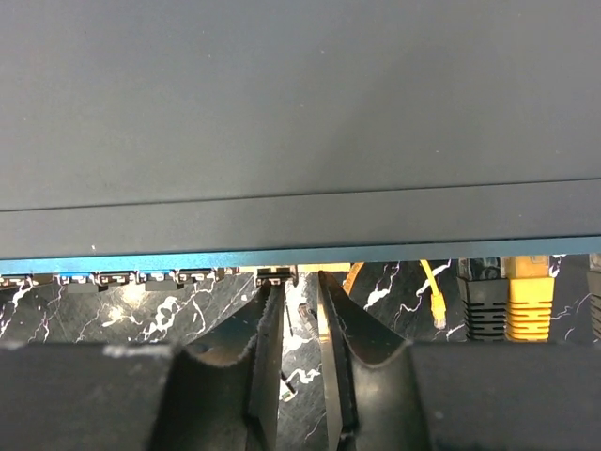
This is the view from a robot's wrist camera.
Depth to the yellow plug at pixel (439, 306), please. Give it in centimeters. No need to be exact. 41 cm.
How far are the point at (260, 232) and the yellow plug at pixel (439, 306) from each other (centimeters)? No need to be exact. 35 cm.
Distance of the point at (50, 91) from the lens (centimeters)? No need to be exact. 11 cm.
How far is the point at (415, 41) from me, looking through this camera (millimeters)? 105 mm.
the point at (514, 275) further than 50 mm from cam Yes.
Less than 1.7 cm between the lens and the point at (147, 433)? No.
